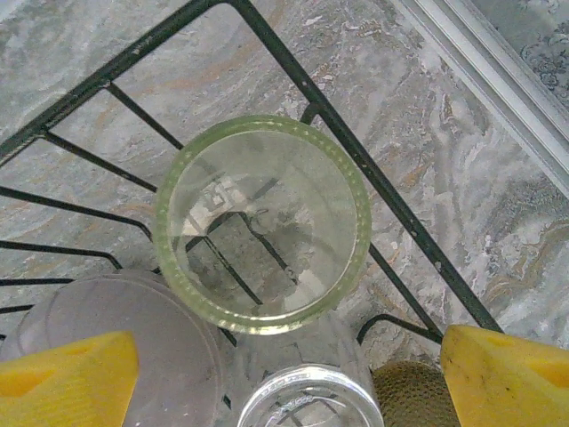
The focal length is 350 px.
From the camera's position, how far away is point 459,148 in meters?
0.230

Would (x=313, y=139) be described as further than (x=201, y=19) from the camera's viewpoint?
No

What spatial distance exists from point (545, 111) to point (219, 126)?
271 mm

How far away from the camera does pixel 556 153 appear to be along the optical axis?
0.242 meters

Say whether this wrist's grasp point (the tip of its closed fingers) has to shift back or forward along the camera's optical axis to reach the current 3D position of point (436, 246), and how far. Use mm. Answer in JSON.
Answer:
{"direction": "forward", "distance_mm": 20}

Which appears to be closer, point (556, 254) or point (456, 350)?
point (456, 350)

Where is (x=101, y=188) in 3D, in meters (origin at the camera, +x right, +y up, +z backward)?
(-0.119, 0.017, -0.222)

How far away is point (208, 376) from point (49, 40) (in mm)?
229

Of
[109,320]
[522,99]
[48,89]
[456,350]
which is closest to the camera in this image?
[456,350]

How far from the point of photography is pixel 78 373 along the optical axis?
69 mm

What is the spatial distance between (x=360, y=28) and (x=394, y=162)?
9.1 centimetres

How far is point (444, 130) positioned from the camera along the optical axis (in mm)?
229

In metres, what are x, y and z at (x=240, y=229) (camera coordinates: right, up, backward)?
(-0.029, -0.010, -0.225)

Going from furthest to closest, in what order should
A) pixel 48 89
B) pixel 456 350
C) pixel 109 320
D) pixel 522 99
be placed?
pixel 522 99 → pixel 48 89 → pixel 109 320 → pixel 456 350

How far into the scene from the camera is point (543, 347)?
76 millimetres

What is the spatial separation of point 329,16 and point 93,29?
6.04 inches

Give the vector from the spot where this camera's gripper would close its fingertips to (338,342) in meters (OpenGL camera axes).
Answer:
(0.023, -0.023, -0.065)

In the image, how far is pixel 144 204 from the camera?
0.223 metres

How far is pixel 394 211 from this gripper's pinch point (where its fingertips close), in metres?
0.054

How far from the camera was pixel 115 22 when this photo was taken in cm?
22.3

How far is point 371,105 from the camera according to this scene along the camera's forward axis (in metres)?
0.228

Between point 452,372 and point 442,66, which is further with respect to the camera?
point 442,66

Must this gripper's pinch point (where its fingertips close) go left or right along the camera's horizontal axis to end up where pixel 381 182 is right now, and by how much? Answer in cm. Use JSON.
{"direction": "right", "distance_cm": 3.0}

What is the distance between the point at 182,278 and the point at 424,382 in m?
0.157

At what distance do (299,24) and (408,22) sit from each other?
73 mm

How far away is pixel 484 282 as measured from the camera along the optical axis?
0.756 ft

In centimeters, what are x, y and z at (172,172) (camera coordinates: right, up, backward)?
(-2.8, 1.1, -8.8)
